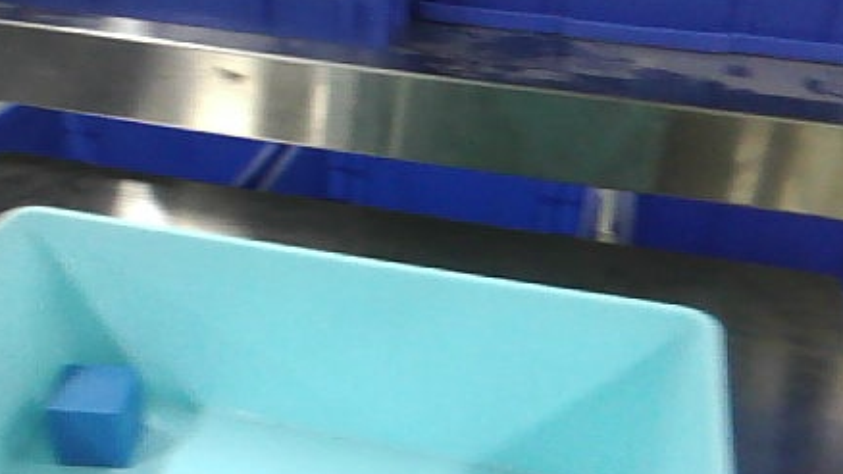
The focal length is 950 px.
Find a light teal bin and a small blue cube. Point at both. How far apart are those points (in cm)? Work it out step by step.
Light teal bin: pixel (382, 417), depth ~ 46.6 cm
Small blue cube: pixel (95, 411), depth ~ 43.4 cm
Gap in the image plane ~ 13.2 cm
Depth gap = 46.6 - 43.4 = 3.2 cm
Total distance = sqrt(gap in the image plane**2 + depth gap**2) = sqrt(13.2**2 + 3.2**2) = 13.6 cm
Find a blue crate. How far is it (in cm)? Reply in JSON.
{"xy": [774, 0], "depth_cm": 69.6}
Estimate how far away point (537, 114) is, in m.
0.600
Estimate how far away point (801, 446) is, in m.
0.490
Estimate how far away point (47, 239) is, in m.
0.456
